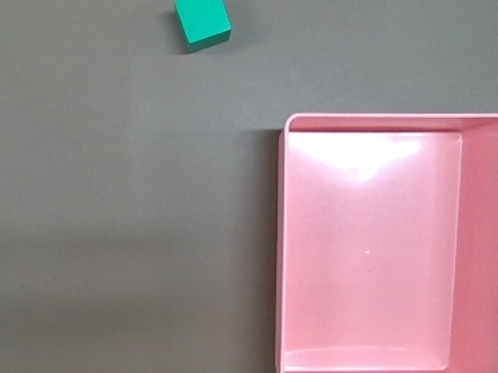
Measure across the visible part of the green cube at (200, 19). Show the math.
Physical size ≈ 5.0 cm
Edge pixels: (181, 26), (226, 11)
Size in the image = √((226 - 181)² + (26 - 11)²) = 47 px
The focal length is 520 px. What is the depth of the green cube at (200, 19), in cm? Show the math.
Distance from the camera = focal length · physical size / size in the image = 520 · 5.0 / 47 = 55.3 cm
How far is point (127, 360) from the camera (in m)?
0.649
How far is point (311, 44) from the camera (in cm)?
60.1
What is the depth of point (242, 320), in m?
0.643
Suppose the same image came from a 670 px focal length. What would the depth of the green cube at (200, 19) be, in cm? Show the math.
Distance from the camera = focal length · physical size / size in the image = 670 · 5.0 / 47 = 71.3 cm
